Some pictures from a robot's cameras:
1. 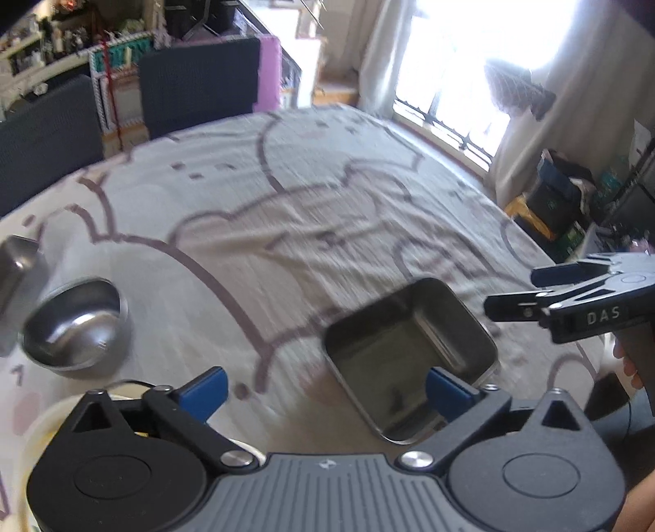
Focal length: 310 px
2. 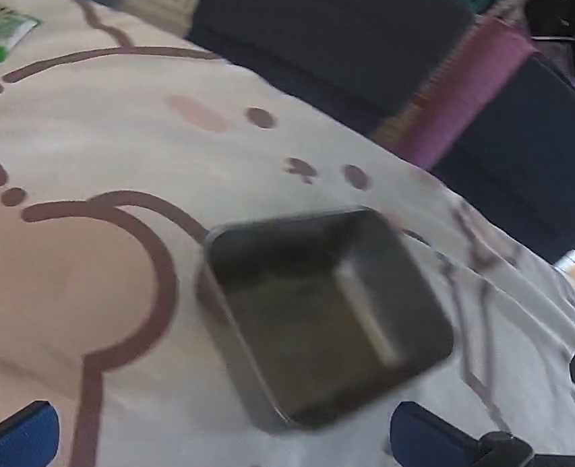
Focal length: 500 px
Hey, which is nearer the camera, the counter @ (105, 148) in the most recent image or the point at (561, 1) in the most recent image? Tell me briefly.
The counter @ (105, 148) in the most recent image sits closer.

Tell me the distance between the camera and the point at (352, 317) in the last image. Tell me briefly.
Close to 0.311 metres.

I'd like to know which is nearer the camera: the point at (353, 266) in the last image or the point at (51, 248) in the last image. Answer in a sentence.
Pretty sure it's the point at (51, 248) in the last image.

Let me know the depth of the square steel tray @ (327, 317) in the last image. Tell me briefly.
0.302 metres.

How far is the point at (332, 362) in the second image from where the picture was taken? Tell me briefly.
Around 0.282 metres.

